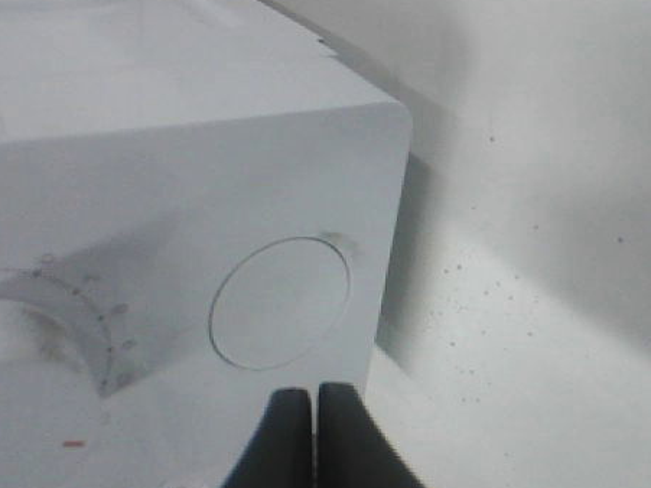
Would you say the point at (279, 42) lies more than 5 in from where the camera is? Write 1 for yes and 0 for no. 1
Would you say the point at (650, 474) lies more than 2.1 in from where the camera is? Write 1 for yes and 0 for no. 1
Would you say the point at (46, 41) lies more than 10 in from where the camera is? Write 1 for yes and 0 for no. 0
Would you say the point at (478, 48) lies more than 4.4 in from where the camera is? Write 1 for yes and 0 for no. 1
